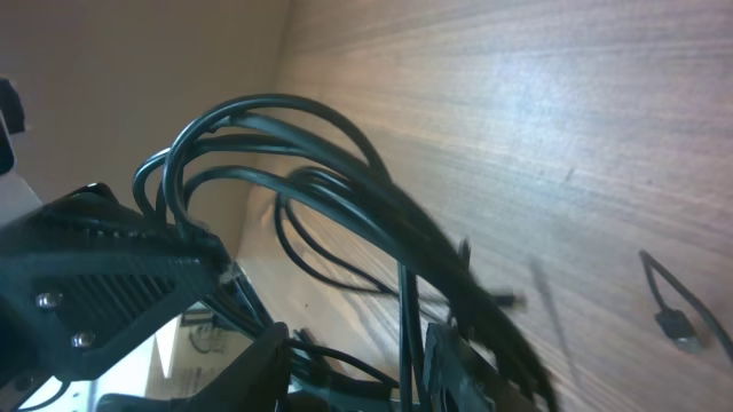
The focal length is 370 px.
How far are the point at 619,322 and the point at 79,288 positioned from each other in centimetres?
31.4

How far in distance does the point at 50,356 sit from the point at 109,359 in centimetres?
2.0

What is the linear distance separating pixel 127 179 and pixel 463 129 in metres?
0.702

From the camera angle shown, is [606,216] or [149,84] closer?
[606,216]

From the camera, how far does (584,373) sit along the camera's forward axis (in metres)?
0.274

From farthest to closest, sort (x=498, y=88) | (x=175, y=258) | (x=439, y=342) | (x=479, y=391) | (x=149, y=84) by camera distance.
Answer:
(x=149, y=84) → (x=498, y=88) → (x=175, y=258) → (x=439, y=342) → (x=479, y=391)

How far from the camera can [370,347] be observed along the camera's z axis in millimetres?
481

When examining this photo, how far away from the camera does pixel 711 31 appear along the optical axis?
23.5 centimetres

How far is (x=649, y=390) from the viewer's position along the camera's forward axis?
0.241 meters

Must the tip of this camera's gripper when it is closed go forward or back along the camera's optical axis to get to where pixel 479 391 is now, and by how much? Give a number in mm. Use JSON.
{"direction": "back", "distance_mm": 34}

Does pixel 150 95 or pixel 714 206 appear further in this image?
pixel 150 95

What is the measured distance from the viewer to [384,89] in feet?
1.667

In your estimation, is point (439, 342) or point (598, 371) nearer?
point (439, 342)

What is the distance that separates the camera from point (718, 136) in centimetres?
22.7

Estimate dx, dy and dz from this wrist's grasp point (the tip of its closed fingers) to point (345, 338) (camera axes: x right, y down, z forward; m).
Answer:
(-0.025, 0.155, 0.434)

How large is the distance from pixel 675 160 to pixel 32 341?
1.160ft

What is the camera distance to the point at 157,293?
13.4cm

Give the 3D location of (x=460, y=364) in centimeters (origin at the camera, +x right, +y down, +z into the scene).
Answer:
(1.8, 3.0, 6.9)

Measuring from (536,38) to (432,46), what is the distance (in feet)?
0.449

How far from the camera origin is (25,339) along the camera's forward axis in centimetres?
13.4

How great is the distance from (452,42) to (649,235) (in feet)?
0.908

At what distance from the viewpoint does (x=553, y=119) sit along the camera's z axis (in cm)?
31.2

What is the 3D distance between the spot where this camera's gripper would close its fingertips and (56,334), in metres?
0.118

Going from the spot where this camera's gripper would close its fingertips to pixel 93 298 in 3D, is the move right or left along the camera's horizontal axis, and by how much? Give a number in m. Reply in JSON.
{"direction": "left", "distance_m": 0.096}

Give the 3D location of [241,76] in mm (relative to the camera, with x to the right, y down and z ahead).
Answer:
(-269, -285, 818)

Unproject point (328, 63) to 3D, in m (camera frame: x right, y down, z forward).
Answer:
(-0.061, -0.248, 0.649)

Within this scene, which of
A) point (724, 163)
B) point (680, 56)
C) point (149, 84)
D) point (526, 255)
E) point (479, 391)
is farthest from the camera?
point (149, 84)
